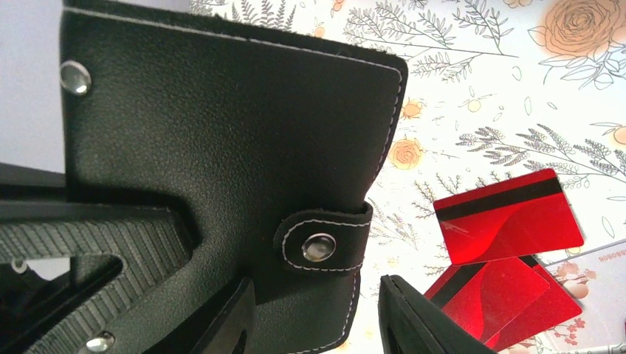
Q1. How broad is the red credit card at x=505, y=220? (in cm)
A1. 5 centimeters

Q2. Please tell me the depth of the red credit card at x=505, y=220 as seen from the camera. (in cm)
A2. 23 centimeters

